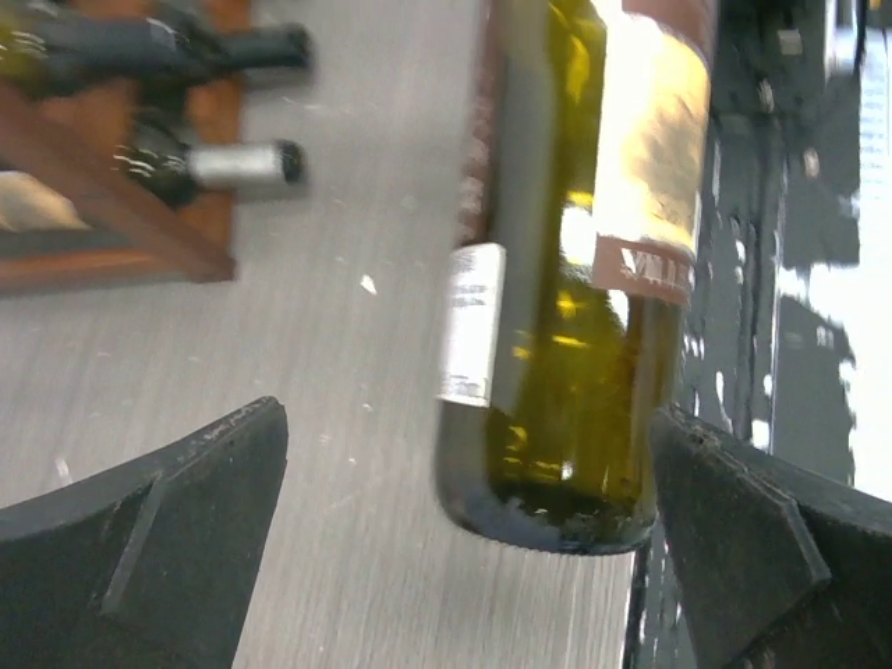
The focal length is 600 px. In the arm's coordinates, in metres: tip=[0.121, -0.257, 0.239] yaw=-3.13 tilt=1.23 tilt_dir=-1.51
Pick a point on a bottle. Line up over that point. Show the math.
Bottle: at (572, 272)
Where the gripper would land: (477, 426)
Offset right in the picture ≈ 0.028 m
Offset up in the picture ≈ 0.037 m
Picture right, in the arm's axes = (cos(yaw), sin(yaw)) = (cos(-3.13), sin(-3.13)) = (-1.000, -0.012)
Picture up, in the arm's axes = (-sin(yaw), cos(yaw)) = (0.012, -1.000)
Move = offset right · picture right + offset up · picture up = 0.028 · (-1.000, -0.012) + 0.037 · (0.012, -1.000) = (-0.028, -0.037) m
Target = tip + move = (0.121, -0.257) + (-0.028, -0.037) = (0.093, -0.294) m
Length of the move = √((-0.028)² + (-0.037)²) = 0.046 m
Lined up already (within 0.02 m)? 0.046 ≥ 0.02, so no
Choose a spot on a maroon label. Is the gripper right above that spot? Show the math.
Maroon label: at (641, 268)
Where the gripper would land: (477, 426)
Offset right in the picture ≈ 0.047 m
Offset up in the picture ≈ 0.038 m
Picture right, in the arm's axes = (cos(yaw), sin(yaw)) = (cos(-3.13), sin(-3.13)) = (-1.000, -0.012)
Picture up, in the arm's axes = (-sin(yaw), cos(yaw)) = (0.012, -1.000)
Move = offset right · picture right + offset up · picture up = 0.047 · (-1.000, -0.012) + 0.038 · (0.012, -1.000) = (-0.047, -0.039) m
Target = tip + move = (0.121, -0.257) + (-0.047, -0.039) = (0.074, -0.296) m
Length of the move = √((-0.047)² + (-0.039)²) = 0.061 m
Lined up (within 0.02 m)? 0.061 ≥ 0.02, so no
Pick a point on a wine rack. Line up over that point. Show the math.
Wine rack: at (55, 138)
Where the gripper would land: (477, 426)
Offset right in the picture ≈ -0.200 m
Offset up in the picture ≈ 0.147 m
Picture right, in the arm's axes = (cos(yaw), sin(yaw)) = (cos(-3.13), sin(-3.13)) = (-1.000, -0.012)
Picture up, in the arm's axes = (-sin(yaw), cos(yaw)) = (0.012, -1.000)
Move = offset right · picture right + offset up · picture up = -0.200 · (-1.000, -0.012) + 0.147 · (0.012, -1.000) = (0.202, -0.145) m
Target = tip + move = (0.121, -0.257) + (0.202, -0.145) = (0.323, -0.402) m
Length of the move = √(0.202² + (-0.145)²) = 0.249 m
Lined up already (within 0.02 m)? 0.249 ≥ 0.02, so no
